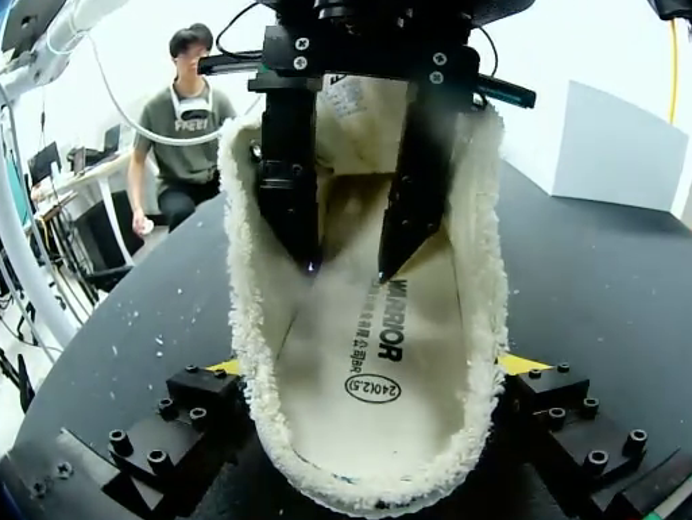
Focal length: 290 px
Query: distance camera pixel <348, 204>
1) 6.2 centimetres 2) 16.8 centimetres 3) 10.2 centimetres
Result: 2
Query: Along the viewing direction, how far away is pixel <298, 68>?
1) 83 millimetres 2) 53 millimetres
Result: 1
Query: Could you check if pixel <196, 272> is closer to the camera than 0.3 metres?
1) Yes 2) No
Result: 1
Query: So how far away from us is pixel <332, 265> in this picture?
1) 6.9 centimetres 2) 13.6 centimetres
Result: 2
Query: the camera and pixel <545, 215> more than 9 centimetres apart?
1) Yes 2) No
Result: 1
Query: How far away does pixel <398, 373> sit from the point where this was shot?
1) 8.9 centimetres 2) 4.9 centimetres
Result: 1
